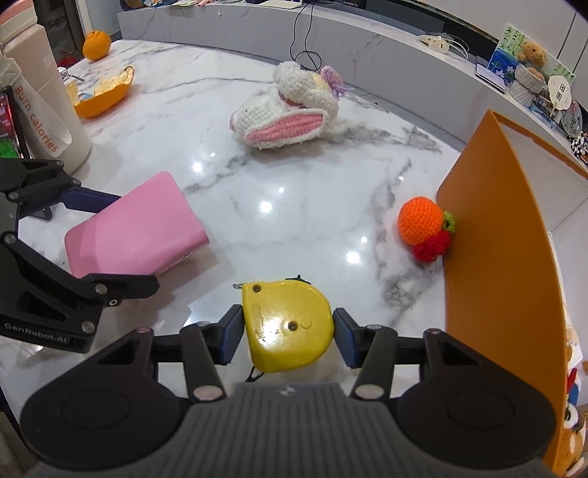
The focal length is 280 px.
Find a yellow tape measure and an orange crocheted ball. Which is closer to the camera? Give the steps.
Yellow tape measure: pixel (289, 317), depth: about 13.3 cm
Orange crocheted ball: pixel (421, 216), depth: about 20.5 cm
Comparison: 13.3 < 20.5
Answer: yellow tape measure
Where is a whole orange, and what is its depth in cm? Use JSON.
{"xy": [101, 50], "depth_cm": 43.6}
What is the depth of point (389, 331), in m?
0.10
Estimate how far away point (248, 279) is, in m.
0.21
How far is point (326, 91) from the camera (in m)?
0.24
